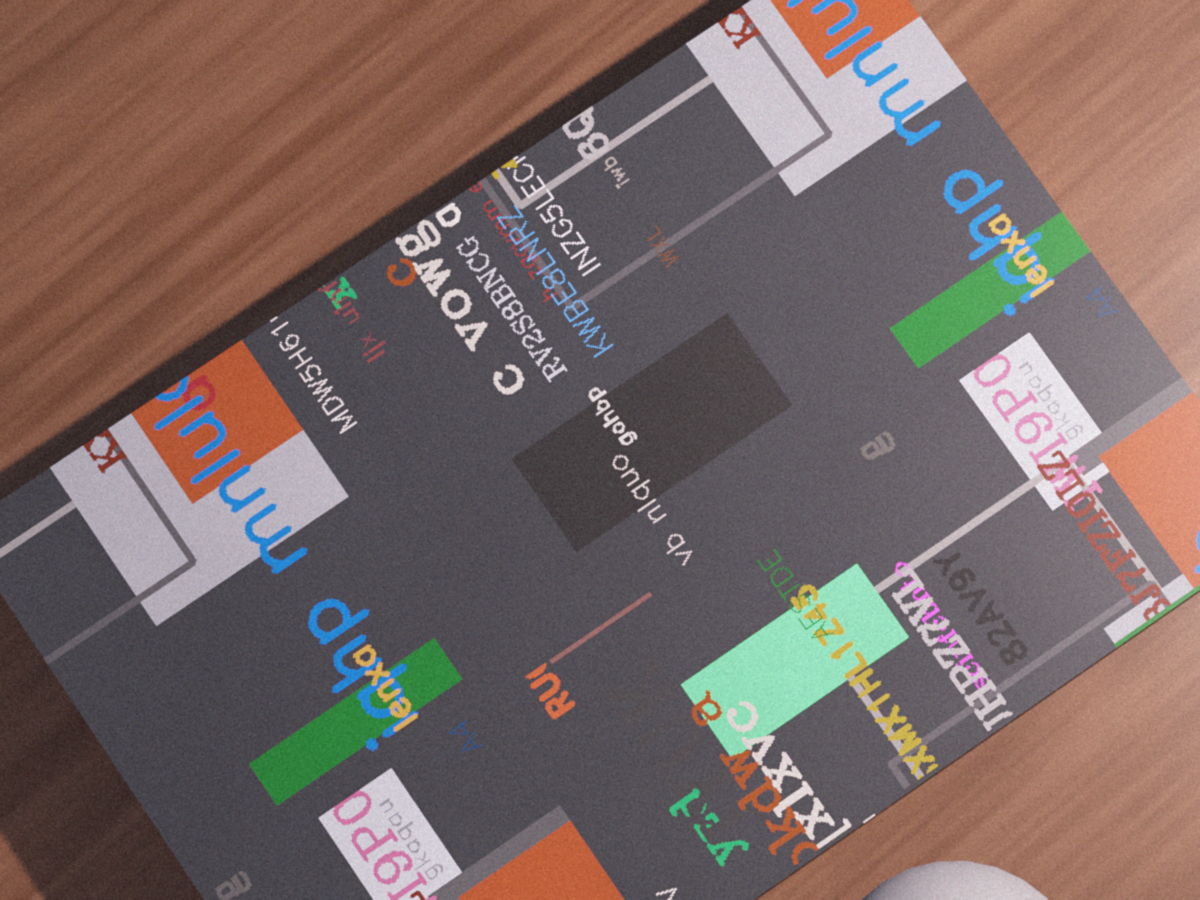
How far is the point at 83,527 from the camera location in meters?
0.806

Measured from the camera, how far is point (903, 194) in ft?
2.685

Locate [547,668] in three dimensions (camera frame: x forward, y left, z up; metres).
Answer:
(0.801, 0.011, -0.048)

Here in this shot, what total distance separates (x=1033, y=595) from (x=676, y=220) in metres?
0.115

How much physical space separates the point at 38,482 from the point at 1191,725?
26.4 centimetres

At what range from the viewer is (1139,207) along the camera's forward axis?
848 mm

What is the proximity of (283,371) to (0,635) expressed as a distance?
91 mm

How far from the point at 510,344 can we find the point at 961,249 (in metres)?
0.103

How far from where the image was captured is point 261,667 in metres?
0.801

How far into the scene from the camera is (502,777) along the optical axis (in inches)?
31.37

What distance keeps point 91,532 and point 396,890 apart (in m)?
0.104

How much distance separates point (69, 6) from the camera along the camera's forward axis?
0.856 metres

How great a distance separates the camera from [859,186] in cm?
81.9

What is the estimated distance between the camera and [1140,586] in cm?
80.4

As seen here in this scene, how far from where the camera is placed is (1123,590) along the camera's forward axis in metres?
0.803

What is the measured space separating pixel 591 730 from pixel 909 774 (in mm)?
70

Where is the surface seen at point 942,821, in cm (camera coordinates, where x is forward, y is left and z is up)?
(82.4, -7.7, -8.4)

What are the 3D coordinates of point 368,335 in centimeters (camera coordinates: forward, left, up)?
(81.3, 5.1, 2.5)
